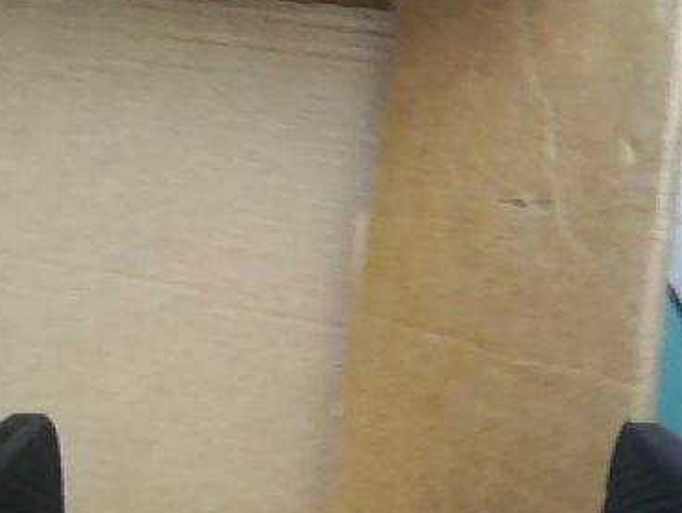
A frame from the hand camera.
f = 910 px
jaws-to-cut brown cardboard box at column 94, row 111 translation: Left by 7.6 centimetres / up by 0.8 centimetres / forward by 18.9 centimetres.
